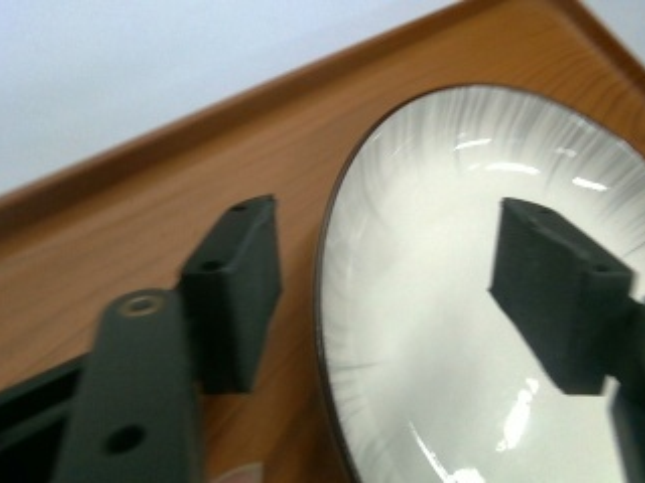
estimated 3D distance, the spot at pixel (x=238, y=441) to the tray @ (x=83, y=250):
6.4 cm
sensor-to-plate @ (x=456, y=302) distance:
14.8 cm
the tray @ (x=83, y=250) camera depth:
12.0 cm
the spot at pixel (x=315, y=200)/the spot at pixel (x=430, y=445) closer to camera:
the spot at pixel (x=430, y=445)
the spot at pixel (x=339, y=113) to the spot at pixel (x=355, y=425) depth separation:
5.6 cm
